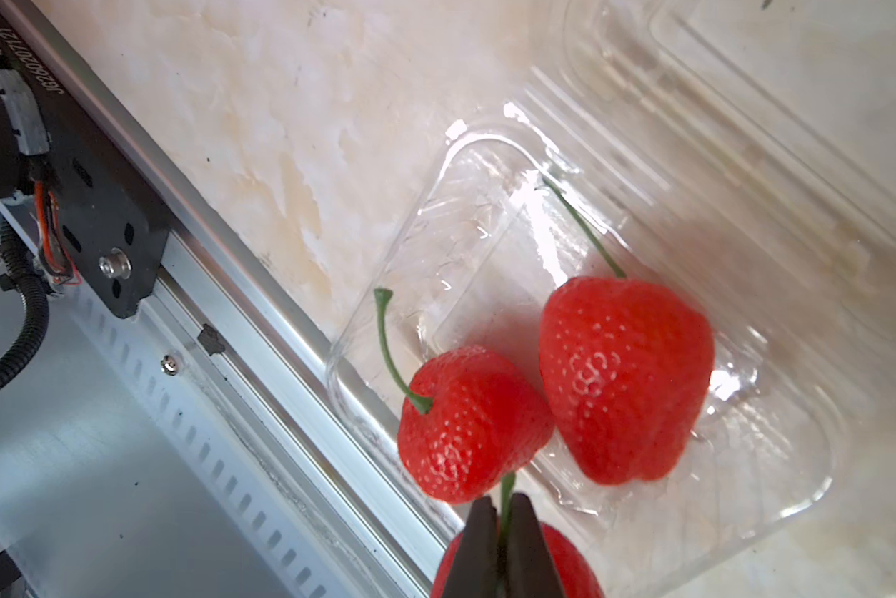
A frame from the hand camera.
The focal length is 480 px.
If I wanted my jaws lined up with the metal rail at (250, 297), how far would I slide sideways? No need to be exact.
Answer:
10 cm left.
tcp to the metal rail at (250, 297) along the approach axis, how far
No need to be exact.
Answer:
10 cm.
